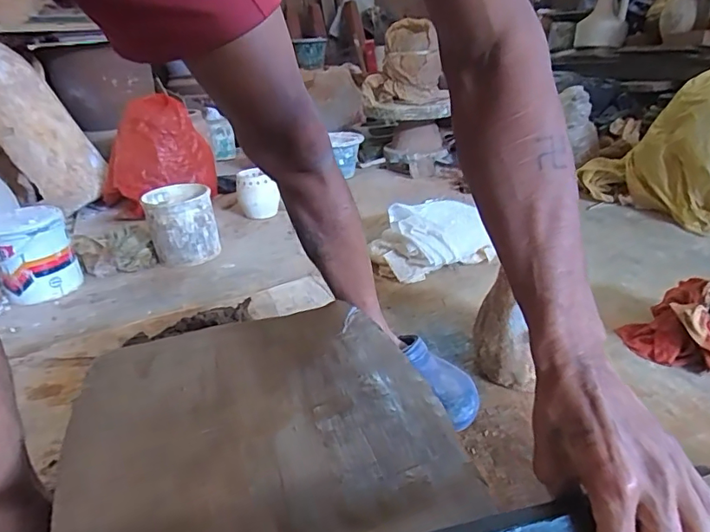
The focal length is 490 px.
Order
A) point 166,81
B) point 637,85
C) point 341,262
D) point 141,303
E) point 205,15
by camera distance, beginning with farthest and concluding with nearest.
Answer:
point 166,81, point 637,85, point 141,303, point 341,262, point 205,15

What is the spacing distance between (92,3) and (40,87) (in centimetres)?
157.2

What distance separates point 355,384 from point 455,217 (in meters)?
0.890

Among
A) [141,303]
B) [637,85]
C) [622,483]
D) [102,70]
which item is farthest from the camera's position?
[637,85]

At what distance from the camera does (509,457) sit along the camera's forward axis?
729 millimetres

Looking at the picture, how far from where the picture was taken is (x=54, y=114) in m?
1.764

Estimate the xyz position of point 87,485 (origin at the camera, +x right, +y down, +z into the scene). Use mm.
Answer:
(-230, 190, 442)

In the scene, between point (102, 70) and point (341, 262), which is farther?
point (102, 70)

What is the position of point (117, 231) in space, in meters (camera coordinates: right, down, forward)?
(-0.676, -0.098, 1.454)

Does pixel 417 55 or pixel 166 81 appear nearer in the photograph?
pixel 417 55

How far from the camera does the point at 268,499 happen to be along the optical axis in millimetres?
418

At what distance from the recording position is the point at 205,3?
52.1 cm

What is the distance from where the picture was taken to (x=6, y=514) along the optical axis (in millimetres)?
552

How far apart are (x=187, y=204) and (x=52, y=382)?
0.542 m

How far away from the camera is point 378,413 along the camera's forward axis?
506mm

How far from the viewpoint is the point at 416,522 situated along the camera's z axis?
390mm

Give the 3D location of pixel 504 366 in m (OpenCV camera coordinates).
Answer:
(0.258, 0.174, 0.840)

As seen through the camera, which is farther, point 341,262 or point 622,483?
point 341,262

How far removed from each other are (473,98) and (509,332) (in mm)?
540

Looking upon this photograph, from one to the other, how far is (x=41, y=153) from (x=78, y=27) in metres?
0.693

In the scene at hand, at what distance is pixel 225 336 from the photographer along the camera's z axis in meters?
0.651

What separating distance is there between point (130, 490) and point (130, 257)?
43.06 inches

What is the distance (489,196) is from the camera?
0.374 metres
